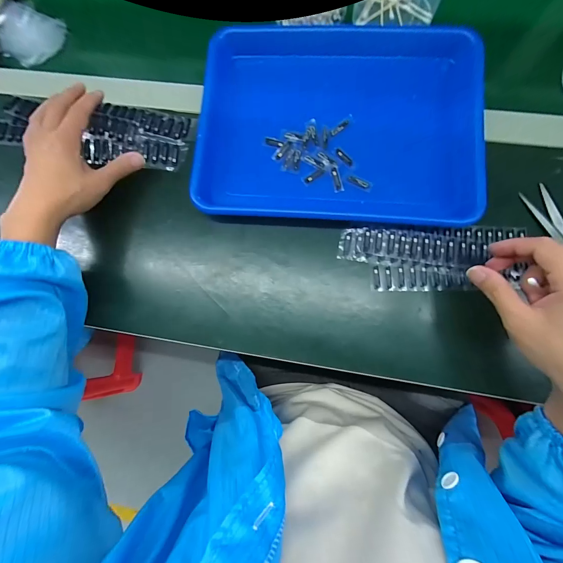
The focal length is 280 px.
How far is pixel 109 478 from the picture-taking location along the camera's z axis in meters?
1.109

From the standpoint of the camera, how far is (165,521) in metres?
0.243

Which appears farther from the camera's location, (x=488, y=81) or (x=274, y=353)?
(x=488, y=81)

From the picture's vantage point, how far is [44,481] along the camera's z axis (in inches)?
8.30

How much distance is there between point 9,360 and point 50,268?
0.296ft

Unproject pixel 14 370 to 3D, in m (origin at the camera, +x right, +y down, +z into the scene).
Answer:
(-0.242, 0.081, 0.254)

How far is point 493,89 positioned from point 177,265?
86.4 centimetres

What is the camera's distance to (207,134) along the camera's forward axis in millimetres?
342

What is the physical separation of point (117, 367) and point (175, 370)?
0.371 meters

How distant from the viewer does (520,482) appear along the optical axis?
0.912ft

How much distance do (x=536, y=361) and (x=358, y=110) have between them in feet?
1.072

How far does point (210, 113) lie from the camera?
1.125 ft

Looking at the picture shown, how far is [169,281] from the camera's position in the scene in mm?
347

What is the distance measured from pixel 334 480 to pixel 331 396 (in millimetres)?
155

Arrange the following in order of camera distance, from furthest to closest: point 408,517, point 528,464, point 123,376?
point 123,376 > point 528,464 > point 408,517

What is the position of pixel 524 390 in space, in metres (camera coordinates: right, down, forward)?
(0.252, 0.113, 0.293)

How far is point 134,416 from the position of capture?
3.933 ft

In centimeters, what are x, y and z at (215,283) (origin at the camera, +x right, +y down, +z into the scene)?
(-8.0, 0.2, 34.1)

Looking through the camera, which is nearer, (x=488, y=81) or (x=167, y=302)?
(x=167, y=302)

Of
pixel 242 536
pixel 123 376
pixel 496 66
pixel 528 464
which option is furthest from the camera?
pixel 123 376

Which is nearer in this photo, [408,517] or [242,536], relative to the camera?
[242,536]

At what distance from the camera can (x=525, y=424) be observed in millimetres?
285

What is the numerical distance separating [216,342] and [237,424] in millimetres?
114
